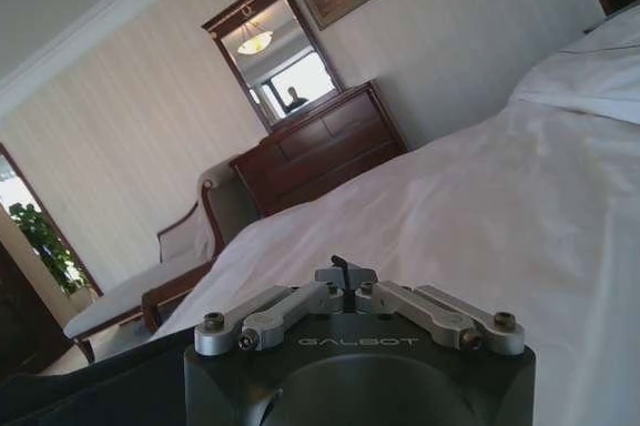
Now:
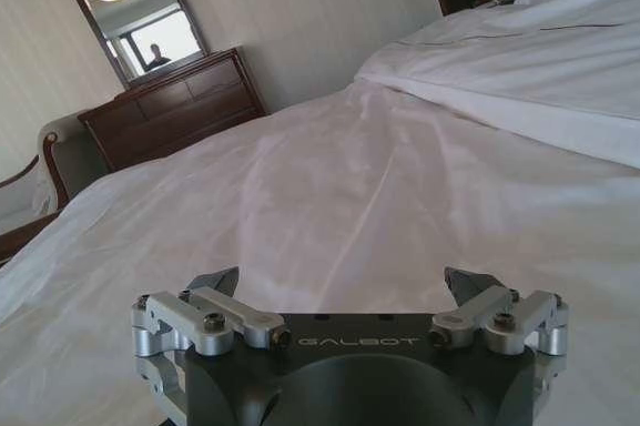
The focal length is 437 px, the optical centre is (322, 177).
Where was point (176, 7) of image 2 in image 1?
[310, 49]
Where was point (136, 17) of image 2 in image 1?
[275, 64]
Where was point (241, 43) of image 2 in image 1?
[374, 76]
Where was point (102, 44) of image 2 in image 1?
[246, 93]
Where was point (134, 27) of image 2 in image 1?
[274, 73]
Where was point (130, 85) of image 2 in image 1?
[272, 129]
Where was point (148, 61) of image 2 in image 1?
[287, 104]
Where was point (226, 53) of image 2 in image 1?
[361, 88]
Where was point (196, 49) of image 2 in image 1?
[331, 87]
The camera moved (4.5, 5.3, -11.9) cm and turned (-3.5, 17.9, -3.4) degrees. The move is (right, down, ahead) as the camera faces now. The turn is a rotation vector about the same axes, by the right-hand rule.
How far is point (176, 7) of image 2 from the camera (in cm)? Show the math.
In image 1: (310, 49)
Lens distortion: small
Without the rotation = (310, 49) rotated by (3.5, -17.9, 3.4) degrees = (175, 6)
Shift in x = 175 - 176 = -1 px, too small to triangulate
Estimated depth ≈ 317.9 cm
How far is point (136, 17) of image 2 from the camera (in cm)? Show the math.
In image 1: (275, 64)
Lens distortion: small
Without the rotation = (275, 64) rotated by (3.5, -17.9, 3.4) degrees = (133, 16)
Shift in x = 133 - 136 = -3 px, too small to triangulate
Estimated depth ≈ 317.0 cm
